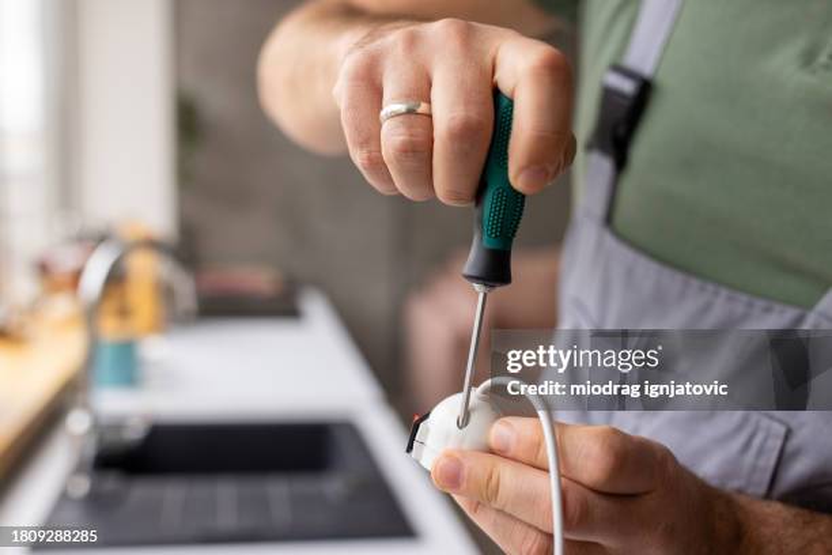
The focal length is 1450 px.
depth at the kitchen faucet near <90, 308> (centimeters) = 181.8
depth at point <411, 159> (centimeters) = 65.9
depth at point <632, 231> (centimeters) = 90.3
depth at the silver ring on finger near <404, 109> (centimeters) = 65.9
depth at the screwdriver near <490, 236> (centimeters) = 66.6
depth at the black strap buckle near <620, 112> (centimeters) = 85.6
